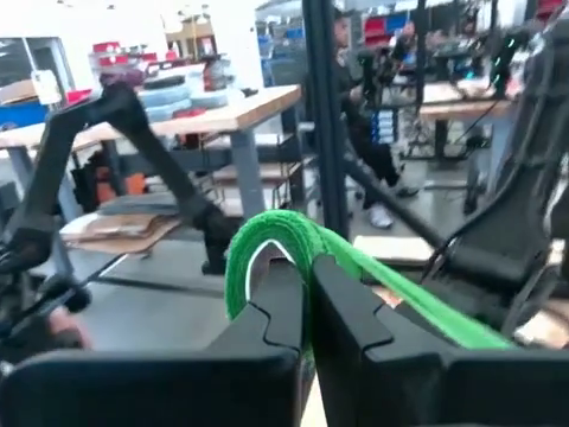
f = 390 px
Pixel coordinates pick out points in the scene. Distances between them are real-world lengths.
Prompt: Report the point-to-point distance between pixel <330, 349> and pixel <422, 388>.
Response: about 1.4in

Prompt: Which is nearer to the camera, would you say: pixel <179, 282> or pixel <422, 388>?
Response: pixel <422, 388>

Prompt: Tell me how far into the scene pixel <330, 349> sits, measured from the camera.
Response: about 3.1in

